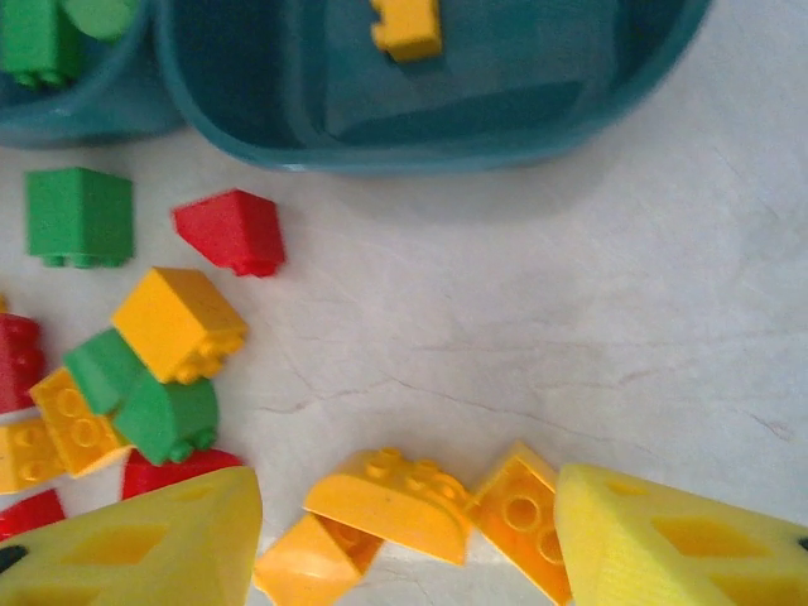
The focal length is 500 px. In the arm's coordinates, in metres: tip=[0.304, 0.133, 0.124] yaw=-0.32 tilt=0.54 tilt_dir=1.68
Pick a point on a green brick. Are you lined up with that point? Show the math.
Green brick: pixel (78, 217)
Where the gripper would land: (472, 397)
Gap right in the picture ≈ -0.167 m
Gap up in the picture ≈ 0.077 m
Picture right, in the arm's axes = (cos(yaw), sin(yaw)) = (cos(-0.32), sin(-0.32)) = (0.949, -0.315)
Picture up, in the arm's axes = (-sin(yaw), cos(yaw)) = (0.315, 0.949)
Move = gap right × picture right + gap up × picture up = -0.167 × (0.949, -0.315) + 0.077 × (0.315, 0.949) = (-0.134, 0.126) m
Goal = tip + move = (0.304, 0.133) + (-0.134, 0.126) = (0.170, 0.259) m
Length of the move = √((-0.134)² + 0.126²) = 0.184 m
Lined up (within 0.02 m)? 0.184 ≥ 0.02, so no
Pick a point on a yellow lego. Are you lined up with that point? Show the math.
Yellow lego: pixel (407, 28)
Where the gripper would land: (472, 397)
Gap right in the picture ≈ -0.020 m
Gap up in the picture ≈ 0.143 m
Picture right, in the arm's axes = (cos(yaw), sin(yaw)) = (cos(-0.32), sin(-0.32)) = (0.949, -0.315)
Picture up, in the arm's axes = (-sin(yaw), cos(yaw)) = (0.315, 0.949)
Move = gap right × picture right + gap up × picture up = -0.020 × (0.949, -0.315) + 0.143 × (0.315, 0.949) = (0.026, 0.142) m
Goal = tip + move = (0.304, 0.133) + (0.026, 0.142) = (0.330, 0.275) m
Length of the move = √(0.026² + 0.142²) = 0.144 m
Lined up (within 0.02 m)? 0.144 ≥ 0.02, so no
